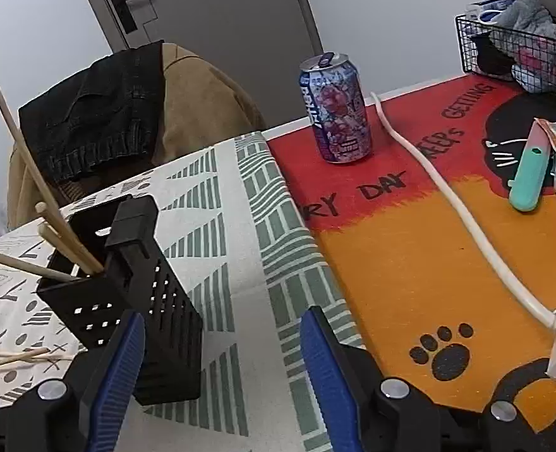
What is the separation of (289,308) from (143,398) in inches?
4.82

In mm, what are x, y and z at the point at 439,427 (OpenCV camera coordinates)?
(36, 43, 70)

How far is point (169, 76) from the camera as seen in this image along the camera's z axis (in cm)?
61.0

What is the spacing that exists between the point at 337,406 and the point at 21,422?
2.86 inches

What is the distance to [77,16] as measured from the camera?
4.336 feet

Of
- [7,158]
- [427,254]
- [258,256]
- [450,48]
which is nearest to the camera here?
[427,254]

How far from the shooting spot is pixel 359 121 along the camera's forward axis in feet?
1.313

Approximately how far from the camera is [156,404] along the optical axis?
24.2cm

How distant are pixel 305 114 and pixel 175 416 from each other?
1.792 m

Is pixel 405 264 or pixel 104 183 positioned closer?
pixel 405 264

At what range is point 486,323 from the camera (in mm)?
233

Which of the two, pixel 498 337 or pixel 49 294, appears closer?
pixel 49 294

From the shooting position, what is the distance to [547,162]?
0.316 m

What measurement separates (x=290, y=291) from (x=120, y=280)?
141 millimetres

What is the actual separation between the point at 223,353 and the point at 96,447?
20.4 cm

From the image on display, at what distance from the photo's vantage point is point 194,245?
37.1 centimetres

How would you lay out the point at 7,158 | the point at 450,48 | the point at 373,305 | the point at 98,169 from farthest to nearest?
the point at 7,158, the point at 450,48, the point at 98,169, the point at 373,305

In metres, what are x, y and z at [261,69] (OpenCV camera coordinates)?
(-0.059, -0.719, 1.690)

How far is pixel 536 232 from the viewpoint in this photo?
0.897 ft

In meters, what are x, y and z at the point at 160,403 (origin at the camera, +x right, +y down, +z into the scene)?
(-0.078, 0.124, 0.241)

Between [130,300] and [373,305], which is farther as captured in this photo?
[373,305]

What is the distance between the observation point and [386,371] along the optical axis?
0.231 meters

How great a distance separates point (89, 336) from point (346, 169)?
0.319 metres
